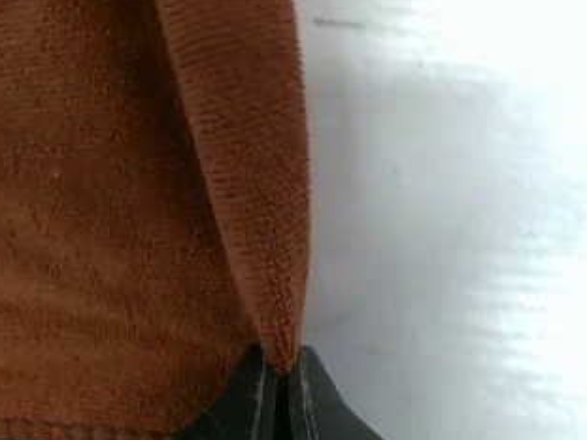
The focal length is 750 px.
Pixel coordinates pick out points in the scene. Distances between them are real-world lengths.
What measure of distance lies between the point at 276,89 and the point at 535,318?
6.6 centimetres

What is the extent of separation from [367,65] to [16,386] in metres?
0.101

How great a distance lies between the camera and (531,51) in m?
0.137

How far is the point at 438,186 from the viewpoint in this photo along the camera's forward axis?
0.469ft

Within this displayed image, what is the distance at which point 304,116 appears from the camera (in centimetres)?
13.5

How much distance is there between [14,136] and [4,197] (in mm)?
12

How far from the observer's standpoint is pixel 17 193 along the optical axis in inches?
5.93

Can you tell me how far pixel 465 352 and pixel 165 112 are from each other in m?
0.076

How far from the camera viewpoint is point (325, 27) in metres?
0.141

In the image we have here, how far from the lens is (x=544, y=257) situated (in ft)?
0.467

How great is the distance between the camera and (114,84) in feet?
0.483

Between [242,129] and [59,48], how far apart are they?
0.042m

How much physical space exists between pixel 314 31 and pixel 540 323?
2.80 inches

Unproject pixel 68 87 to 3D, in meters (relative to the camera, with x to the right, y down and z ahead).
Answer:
(-0.044, -0.026, 0.149)

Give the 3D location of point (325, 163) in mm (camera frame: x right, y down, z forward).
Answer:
(6, -11, 145)

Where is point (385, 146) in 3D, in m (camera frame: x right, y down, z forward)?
(0.018, -0.014, 0.143)

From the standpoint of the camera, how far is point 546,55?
13.7 centimetres

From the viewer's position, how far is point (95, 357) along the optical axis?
0.156m
